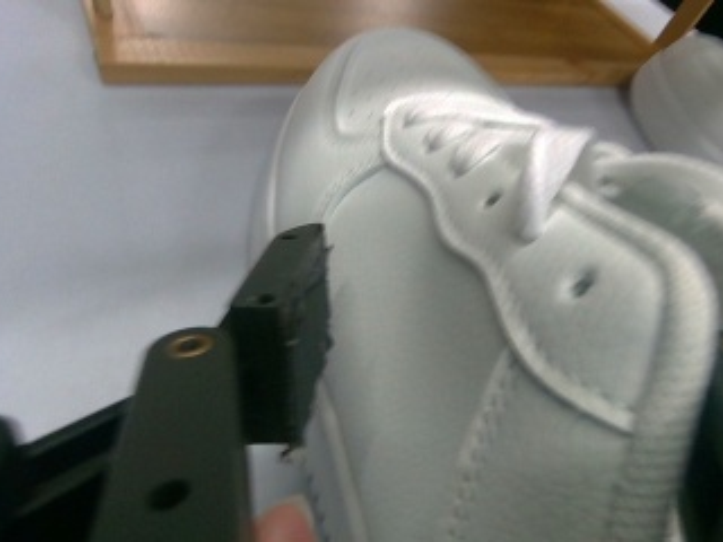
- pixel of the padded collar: (676, 339)
